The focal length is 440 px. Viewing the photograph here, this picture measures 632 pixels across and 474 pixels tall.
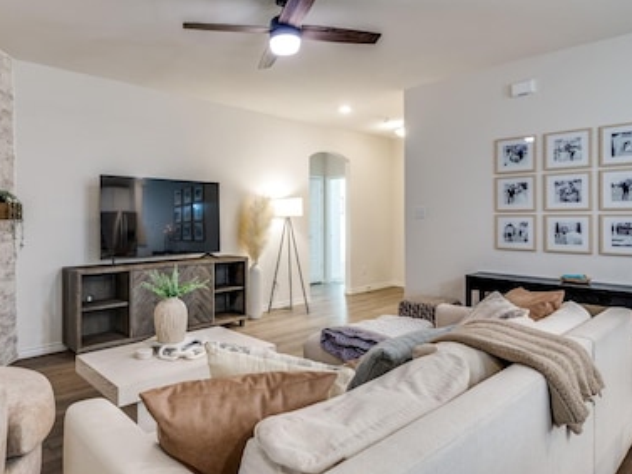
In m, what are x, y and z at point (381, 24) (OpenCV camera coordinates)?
(0.43, -1.49, 3.12)

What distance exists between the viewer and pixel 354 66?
3.90 metres

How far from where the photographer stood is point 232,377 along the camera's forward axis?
1.22 metres

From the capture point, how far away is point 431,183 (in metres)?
4.68

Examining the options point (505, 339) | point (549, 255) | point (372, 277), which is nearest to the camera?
point (505, 339)

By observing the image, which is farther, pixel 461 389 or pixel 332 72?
pixel 332 72

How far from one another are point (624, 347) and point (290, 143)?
438cm

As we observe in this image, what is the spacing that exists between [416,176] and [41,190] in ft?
12.0

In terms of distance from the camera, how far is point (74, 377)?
3.12 metres

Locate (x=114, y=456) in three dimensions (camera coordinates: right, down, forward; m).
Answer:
(-0.50, 0.55, 1.04)

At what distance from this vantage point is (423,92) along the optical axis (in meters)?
4.67

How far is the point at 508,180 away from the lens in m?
4.28

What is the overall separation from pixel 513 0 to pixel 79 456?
3.33m

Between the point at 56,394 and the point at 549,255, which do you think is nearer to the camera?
the point at 56,394

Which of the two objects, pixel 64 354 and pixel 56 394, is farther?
pixel 64 354

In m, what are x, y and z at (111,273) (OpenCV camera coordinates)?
(-1.98, 0.36, 3.97)

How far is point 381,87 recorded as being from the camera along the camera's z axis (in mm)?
4653

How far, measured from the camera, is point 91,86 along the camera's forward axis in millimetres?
3825

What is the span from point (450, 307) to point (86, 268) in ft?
9.74

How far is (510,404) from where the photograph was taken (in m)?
1.22

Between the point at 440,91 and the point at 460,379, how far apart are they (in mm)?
3862

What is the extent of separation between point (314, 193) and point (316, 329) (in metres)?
3.43

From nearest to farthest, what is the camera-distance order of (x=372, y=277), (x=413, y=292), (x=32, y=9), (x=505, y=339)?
(x=505, y=339) < (x=32, y=9) < (x=413, y=292) < (x=372, y=277)
